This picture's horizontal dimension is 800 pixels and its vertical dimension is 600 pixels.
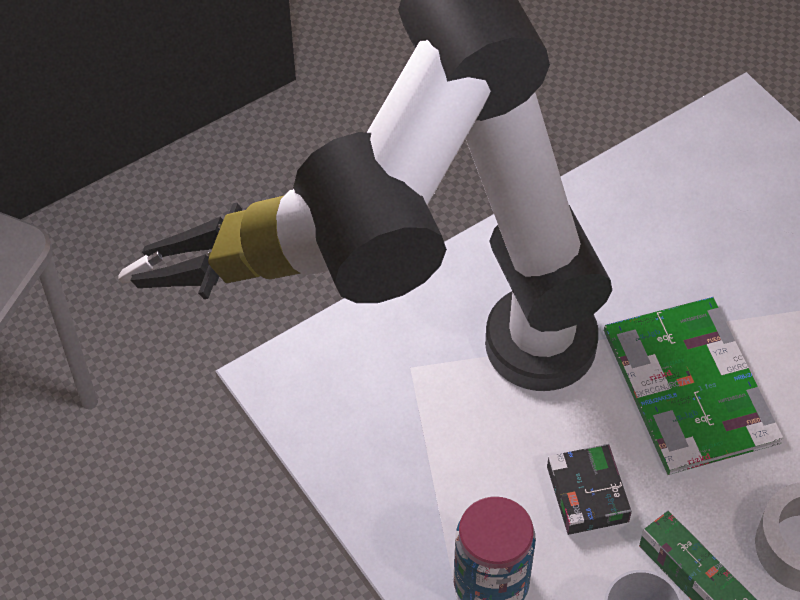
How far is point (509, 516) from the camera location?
1.660 m

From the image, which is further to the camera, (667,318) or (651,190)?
(651,190)

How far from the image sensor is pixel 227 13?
115.17 inches

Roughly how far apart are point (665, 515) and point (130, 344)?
1334 millimetres

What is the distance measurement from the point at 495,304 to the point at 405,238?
0.593 meters

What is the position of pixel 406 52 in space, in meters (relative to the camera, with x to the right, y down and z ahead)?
(0.013, -0.490, 3.222)

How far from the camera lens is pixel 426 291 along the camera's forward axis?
1973mm

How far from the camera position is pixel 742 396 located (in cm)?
187.2

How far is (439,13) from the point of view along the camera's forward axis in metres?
1.402

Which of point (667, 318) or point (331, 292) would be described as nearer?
point (667, 318)

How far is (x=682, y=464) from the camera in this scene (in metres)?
1.823

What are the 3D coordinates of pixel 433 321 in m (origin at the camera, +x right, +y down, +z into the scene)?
(0.040, 0.026, 1.948)

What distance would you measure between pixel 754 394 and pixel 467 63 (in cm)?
68.0

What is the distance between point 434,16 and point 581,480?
0.614 metres

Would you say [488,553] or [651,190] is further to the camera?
[651,190]

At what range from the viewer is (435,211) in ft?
9.845

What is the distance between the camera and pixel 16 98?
276.4cm

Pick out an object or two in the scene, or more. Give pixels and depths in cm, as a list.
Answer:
- plug (139, 267): 152.2 cm
- book (692, 385): 188.0 cm
